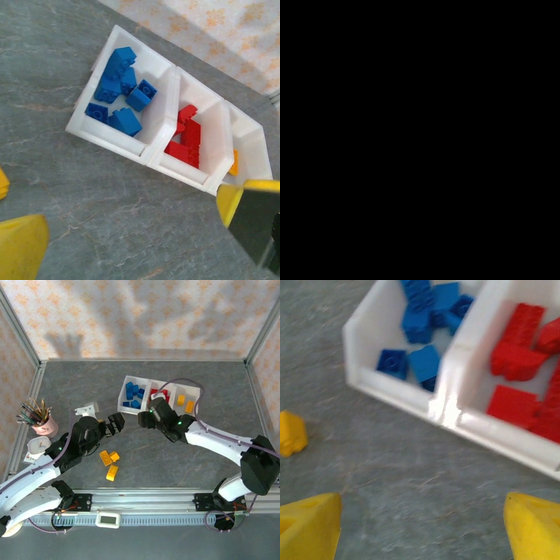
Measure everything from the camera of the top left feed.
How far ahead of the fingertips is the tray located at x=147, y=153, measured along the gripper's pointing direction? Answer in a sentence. The along-axis distance from the fingertips to the tray located at x=147, y=153 works out to 21.5 centimetres.
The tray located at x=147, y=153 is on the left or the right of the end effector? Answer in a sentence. The tray located at x=147, y=153 is positioned to the gripper's left.
